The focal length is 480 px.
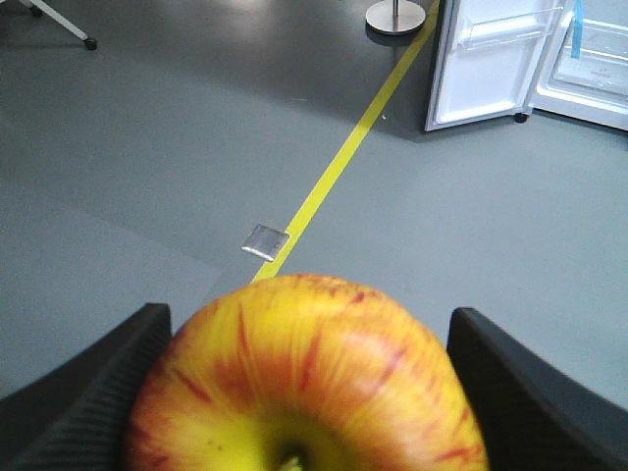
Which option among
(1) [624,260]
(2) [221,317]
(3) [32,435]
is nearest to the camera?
(3) [32,435]

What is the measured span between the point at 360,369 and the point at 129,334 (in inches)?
1.86

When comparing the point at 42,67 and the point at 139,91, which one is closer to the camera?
the point at 139,91

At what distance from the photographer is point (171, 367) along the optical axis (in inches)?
3.76

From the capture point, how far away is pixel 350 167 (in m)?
1.684

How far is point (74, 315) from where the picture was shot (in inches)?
55.26

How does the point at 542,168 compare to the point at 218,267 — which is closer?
the point at 218,267

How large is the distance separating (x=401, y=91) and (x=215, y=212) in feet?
2.910

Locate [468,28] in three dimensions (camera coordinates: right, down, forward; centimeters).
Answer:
(44.5, -54.7, 138.8)

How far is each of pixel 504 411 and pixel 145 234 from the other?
1.585 m

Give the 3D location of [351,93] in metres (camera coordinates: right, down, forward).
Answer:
(0.158, -0.507, 1.934)

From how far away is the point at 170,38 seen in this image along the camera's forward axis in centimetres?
229.3

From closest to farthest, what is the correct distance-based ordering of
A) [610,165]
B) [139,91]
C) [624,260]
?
[624,260] → [610,165] → [139,91]

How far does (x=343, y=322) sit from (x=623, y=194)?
173.3cm

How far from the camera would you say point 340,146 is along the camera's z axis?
1749mm

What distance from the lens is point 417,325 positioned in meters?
0.101

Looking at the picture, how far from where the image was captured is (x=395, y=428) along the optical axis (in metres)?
0.084

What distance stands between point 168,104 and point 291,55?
57.7cm

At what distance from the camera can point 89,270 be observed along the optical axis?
4.907ft

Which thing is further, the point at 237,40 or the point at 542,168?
the point at 237,40

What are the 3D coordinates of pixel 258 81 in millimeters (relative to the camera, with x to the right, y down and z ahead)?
(-224, -581, 2029)

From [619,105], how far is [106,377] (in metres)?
1.946

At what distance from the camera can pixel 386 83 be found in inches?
77.02
